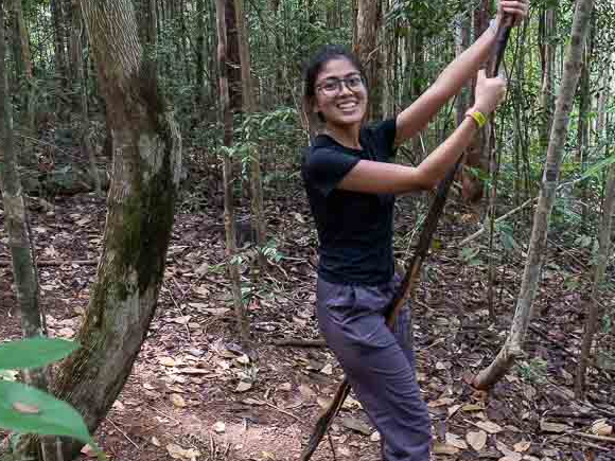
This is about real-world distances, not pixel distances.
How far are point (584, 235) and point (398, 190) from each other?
3.82m

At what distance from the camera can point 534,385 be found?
4.16 metres

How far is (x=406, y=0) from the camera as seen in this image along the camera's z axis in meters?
4.48

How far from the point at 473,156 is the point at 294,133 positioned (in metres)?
2.14

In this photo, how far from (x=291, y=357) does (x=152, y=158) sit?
2.00 meters

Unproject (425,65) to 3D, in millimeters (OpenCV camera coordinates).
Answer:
(954, -1327, 5642)

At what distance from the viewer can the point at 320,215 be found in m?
2.43

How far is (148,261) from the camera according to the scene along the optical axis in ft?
8.10

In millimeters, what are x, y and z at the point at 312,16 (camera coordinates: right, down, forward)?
(49, -1951, 6458)

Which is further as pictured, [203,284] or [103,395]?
[203,284]

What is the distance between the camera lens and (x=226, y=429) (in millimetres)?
3296

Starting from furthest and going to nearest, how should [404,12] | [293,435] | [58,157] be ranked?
1. [58,157]
2. [404,12]
3. [293,435]

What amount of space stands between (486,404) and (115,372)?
2.19m

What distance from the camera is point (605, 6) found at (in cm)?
600

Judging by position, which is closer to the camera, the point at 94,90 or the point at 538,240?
the point at 538,240

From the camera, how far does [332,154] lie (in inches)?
88.7

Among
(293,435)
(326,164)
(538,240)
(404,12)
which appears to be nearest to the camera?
(326,164)

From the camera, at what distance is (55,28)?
9.00 meters

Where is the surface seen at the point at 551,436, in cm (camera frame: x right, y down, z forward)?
(131, 110, 368)

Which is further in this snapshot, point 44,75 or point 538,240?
point 44,75

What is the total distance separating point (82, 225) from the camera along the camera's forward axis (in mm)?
5709

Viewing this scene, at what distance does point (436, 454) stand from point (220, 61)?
2415mm

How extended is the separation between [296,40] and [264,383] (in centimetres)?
360
